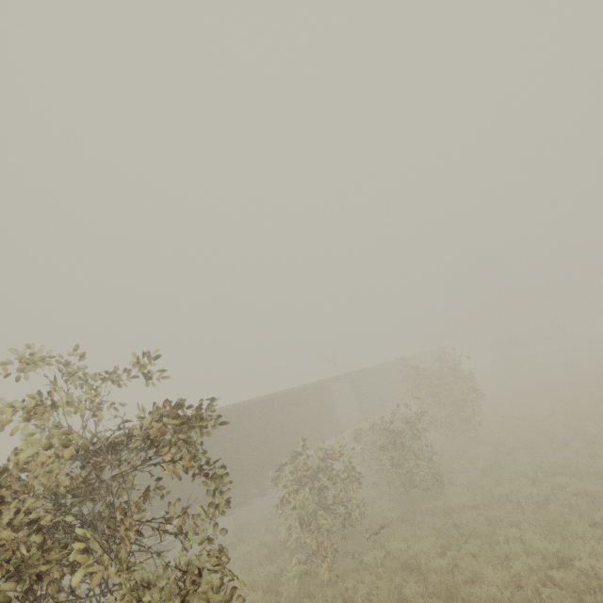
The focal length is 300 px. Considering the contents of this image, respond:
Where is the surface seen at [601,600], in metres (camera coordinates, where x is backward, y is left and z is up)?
(-5.88, -5.85, -5.83)

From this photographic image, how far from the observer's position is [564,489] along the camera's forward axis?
9.84 m

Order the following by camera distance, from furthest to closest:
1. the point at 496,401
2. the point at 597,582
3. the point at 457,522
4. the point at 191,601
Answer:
the point at 496,401
the point at 457,522
the point at 597,582
the point at 191,601

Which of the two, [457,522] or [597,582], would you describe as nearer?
[597,582]

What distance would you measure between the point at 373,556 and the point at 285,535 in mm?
3935

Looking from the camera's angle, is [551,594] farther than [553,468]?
No

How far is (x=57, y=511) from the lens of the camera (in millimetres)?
3322

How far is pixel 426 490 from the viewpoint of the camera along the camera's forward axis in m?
11.6

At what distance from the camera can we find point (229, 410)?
16203mm

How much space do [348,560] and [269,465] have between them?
8.32 meters

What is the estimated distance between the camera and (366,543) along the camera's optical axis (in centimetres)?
915

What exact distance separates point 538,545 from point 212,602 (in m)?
8.14

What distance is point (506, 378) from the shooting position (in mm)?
34469

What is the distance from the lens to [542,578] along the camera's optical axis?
6750 millimetres

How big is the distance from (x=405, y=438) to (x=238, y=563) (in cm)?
750

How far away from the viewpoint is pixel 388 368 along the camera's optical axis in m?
29.4

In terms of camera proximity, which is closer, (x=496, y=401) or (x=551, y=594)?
(x=551, y=594)

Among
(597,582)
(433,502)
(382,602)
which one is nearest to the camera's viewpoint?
(597,582)

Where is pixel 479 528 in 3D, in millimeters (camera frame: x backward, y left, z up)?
(-8586, -5058, -6453)
